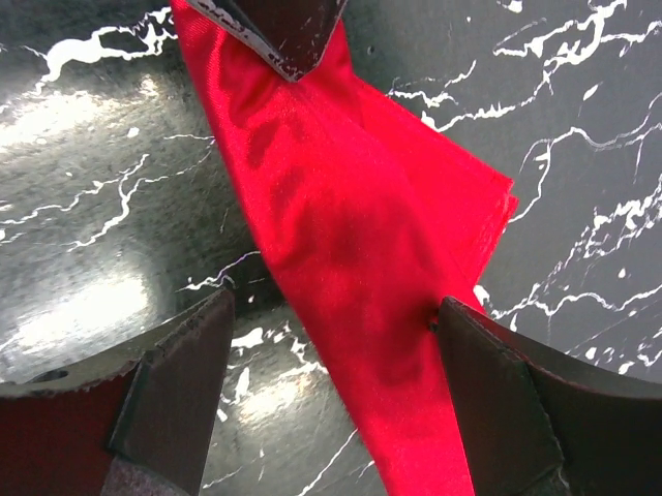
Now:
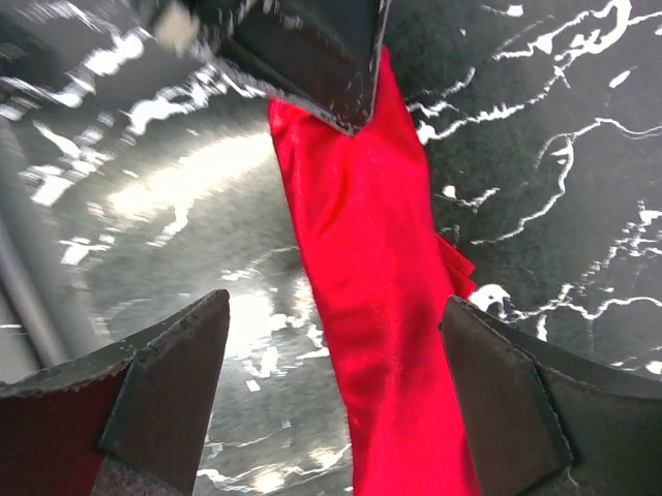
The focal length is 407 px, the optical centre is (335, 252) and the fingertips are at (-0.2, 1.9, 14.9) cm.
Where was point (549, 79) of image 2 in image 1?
[538, 83]
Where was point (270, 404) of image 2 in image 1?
[241, 434]
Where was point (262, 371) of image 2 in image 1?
[232, 397]
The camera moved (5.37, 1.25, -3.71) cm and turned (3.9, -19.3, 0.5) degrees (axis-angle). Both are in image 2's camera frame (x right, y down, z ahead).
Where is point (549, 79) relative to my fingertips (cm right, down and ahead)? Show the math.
In image 1: (538, 83)
Lens distortion: small
Corrected for the turn = (538, 83) rotated by (-3.9, 19.3, -0.5) degrees = (741, 71)
Parallax in x = 741 − 549 = 192 px
Pixels from centre = 741 − 335 = 406 px
Depth = (focal length × move right − pixels from centre × move ahead) ÷ parallax = (407 × 5.37 − 406 × (-3.71)) ÷ 192 = (2185.59 − (-1506.26)) ÷ 192 = 3691.85 ÷ 192 = 19.2 cm
Right of the camera ≈ 10.2 cm
Down from the camera ≈ -8.4 cm
From the fingertips = (right, down, depth) − fingertips = (10.2, -8.4, 19.2) − (-0.2, 1.9, 14.9) = (10.4, -10.3, 4.3) cm
If I closed now, would that point be between the fingertips? no
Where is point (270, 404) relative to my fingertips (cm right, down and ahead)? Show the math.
In image 1: (241, 434)
Lens distortion: small
Corrected for the turn = (241, 434) rotated by (-3.9, 19.3, -0.5) degrees = (381, 465)
Parallax in x = 381 − 270 = 111 px
Pixels from centre = 381 − 335 = 46 px
Depth = (focal length × move right − pixels from centre × move ahead) ÷ parallax = (407 × 5.37 − 46 × (-3.71)) ÷ 111 = (2185.59 − (-170.66)) ÷ 111 = 2356.25 ÷ 111 = 21.2 cm
Right of the camera = (x − centre x) × depth ÷ focal length = (270 − 335) × 21.2 ÷ 407 = -3.4 cm
Down from the camera = (y − centre y) × depth ÷ focal length = (404 − 252) × 21.2 ÷ 407 = 7.9 cm
From the fingertips = (right, down, depth) − fingertips = (-3.4, 7.9, 21.2) − (-0.2, 1.9, 14.9) = (-3.2, 6.0, 6.3) cm
If I closed now, would that point be between the fingertips? no
